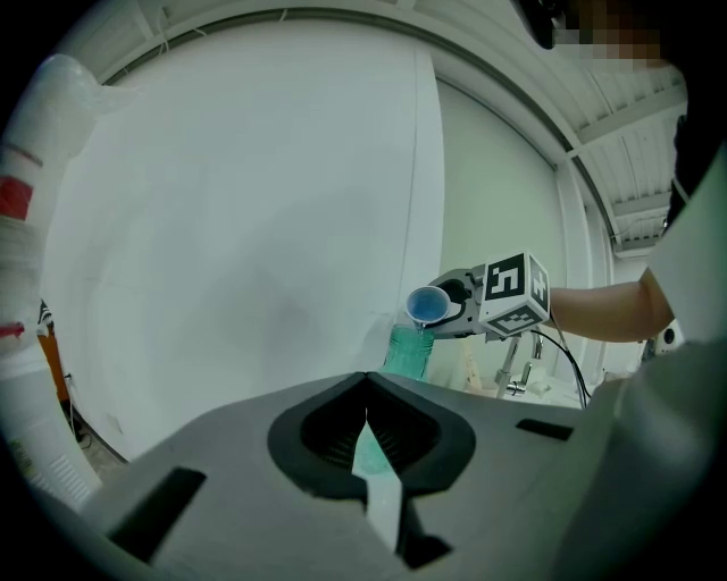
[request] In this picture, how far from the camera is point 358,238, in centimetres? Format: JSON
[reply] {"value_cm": 34.9}
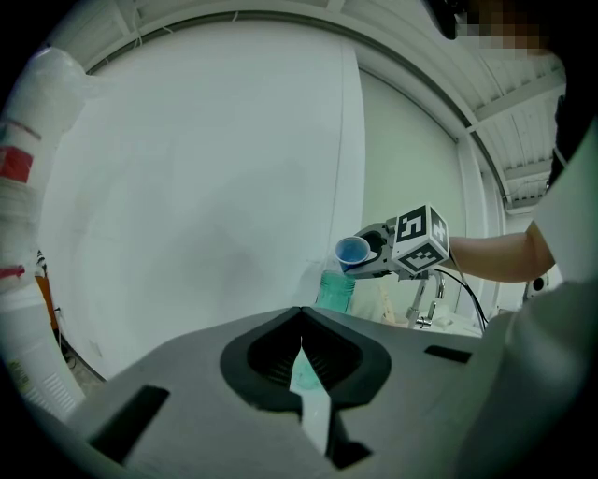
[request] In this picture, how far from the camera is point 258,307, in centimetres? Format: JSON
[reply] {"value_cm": 33.5}
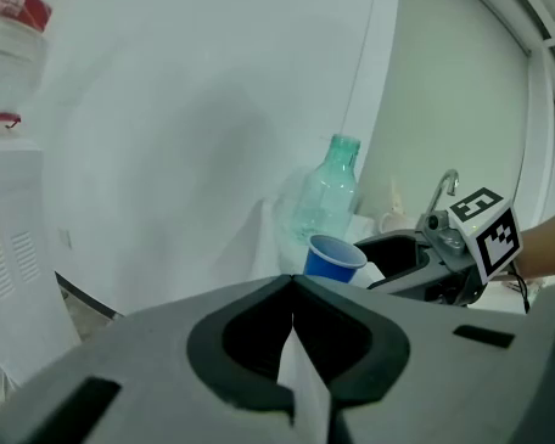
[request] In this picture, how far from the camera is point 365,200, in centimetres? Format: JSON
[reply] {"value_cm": 66.9}
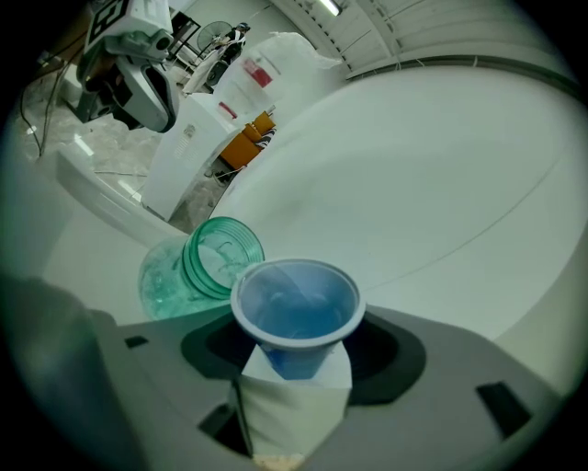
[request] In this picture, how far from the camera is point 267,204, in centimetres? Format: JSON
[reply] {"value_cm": 42.4}
